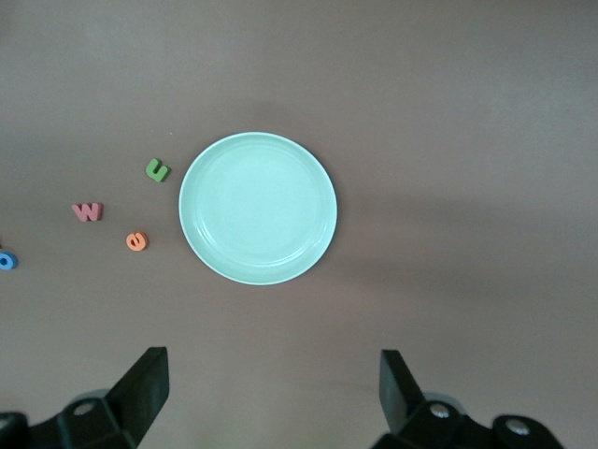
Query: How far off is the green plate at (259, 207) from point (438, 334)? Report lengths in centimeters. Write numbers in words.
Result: thirty-two centimetres
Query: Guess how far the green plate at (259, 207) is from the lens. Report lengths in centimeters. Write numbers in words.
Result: forty-seven centimetres
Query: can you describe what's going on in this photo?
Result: a round plate sits on a plain greyish-brown surface, with a few small colourful letter shapes scattered to its left. two black gripper fingers poke in from the bottom corners, and they aren't holding anything.
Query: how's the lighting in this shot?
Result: it's soft and a bit dim, with faint shadows on the surface.
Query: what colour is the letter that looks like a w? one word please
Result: pink
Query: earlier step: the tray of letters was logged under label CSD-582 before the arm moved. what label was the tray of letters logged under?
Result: it was logged under CSD-582.
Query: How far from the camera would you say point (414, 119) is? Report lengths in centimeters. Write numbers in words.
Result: forty-four centimetres
